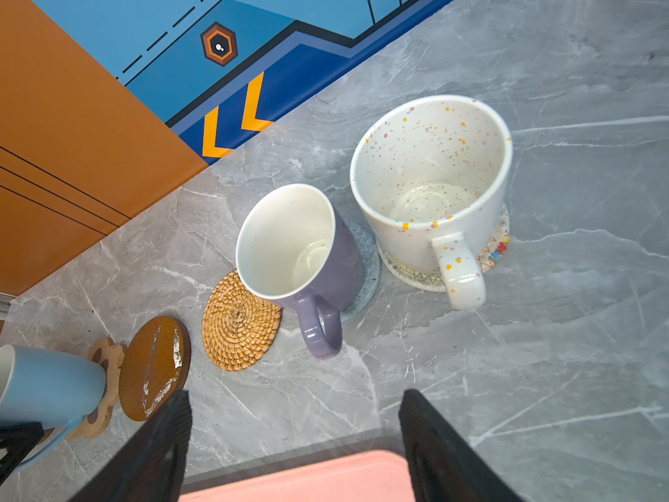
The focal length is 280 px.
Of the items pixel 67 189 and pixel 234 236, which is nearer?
pixel 234 236

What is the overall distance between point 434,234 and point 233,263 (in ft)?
0.84

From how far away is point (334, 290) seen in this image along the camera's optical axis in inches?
8.23

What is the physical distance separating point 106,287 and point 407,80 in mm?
532

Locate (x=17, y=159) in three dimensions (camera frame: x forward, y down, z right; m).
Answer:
(0.360, -0.129, -0.474)

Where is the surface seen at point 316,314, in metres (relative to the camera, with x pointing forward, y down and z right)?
(0.190, 0.039, -0.013)

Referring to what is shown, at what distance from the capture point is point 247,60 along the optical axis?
1.199 feet

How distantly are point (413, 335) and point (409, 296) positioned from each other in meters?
0.03

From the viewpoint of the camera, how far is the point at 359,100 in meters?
0.36

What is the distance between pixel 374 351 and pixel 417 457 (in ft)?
0.52

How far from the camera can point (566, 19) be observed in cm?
29.6

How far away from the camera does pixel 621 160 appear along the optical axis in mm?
235

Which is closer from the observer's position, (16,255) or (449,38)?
(449,38)

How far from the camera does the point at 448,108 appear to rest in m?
0.19

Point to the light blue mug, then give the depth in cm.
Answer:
(37, 391), 26.5 cm

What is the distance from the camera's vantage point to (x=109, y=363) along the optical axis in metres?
0.35

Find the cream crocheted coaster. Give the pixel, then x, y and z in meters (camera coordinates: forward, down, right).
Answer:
[494, 252], at (0.237, 0.001, 0.122)

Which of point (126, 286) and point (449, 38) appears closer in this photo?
point (449, 38)

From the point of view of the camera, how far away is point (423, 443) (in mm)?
84

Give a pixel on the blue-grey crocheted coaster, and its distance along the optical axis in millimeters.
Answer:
(368, 260), 270 millimeters

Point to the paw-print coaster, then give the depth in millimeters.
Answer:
[107, 352], 357 millimeters
